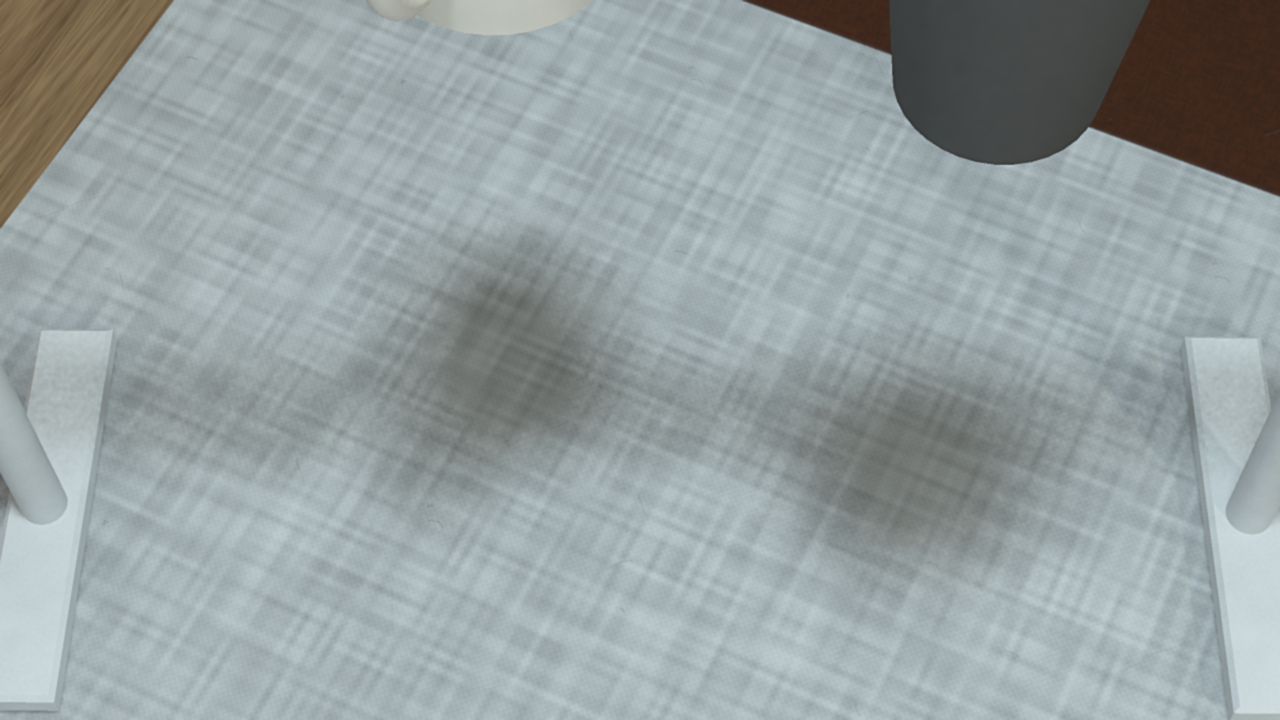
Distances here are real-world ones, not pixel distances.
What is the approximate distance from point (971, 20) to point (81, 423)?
467 millimetres

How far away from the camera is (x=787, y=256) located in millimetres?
928

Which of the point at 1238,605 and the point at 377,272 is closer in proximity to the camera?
the point at 1238,605

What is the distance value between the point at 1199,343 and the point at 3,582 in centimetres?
47.2

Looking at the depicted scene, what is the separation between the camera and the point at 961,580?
0.851 m

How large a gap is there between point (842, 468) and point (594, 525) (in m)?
0.100

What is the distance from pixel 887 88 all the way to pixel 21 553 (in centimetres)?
41.0

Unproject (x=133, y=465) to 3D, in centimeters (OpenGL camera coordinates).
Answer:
(-19.9, -4.1, -88.0)

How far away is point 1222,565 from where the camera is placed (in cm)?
84.0

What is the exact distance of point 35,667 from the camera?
2.702 ft

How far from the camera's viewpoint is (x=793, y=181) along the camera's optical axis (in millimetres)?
947

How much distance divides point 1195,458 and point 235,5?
1.509 ft

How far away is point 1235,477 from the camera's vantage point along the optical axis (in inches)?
33.82

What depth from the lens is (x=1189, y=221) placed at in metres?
0.935

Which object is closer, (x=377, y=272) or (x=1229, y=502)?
(x=1229, y=502)

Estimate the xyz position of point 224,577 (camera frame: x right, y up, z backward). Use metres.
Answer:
(-0.158, -0.083, -0.855)

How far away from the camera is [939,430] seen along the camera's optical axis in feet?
2.902

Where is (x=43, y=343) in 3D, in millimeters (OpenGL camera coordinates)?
(-238, 7, -895)

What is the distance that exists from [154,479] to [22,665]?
9.2 centimetres

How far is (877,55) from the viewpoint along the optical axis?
0.981m
